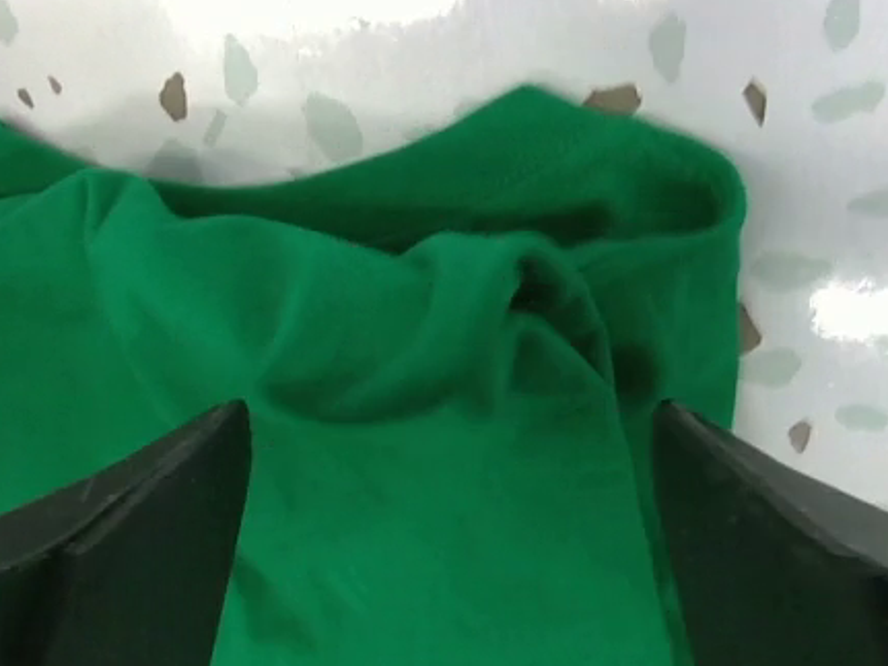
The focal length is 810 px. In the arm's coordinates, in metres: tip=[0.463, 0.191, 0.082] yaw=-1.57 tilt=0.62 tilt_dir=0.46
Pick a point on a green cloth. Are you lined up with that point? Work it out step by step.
Green cloth: pixel (450, 322)
Going straight down, the gripper lands at: (488, 370)
Error right in the picture ≈ -0.008 m
Error up in the picture ≈ 0.011 m
Picture right, in the arm's axes = (cos(yaw), sin(yaw)) = (cos(-1.57), sin(-1.57)) = (0.001, -1.000)
Picture up, in the arm's axes = (-sin(yaw), cos(yaw)) = (1.000, 0.001)
Move = error right × picture right + error up × picture up = -0.008 × (0.001, -1.000) + 0.011 × (1.000, 0.001) = (0.011, 0.008) m
New position = tip + move = (0.463, 0.191) + (0.011, 0.008) = (0.474, 0.199) m
Distance to move = √(0.011² + 0.008²) = 0.014 m
Lined up (within 0.02 m)? 0.014 < 0.02, so yes
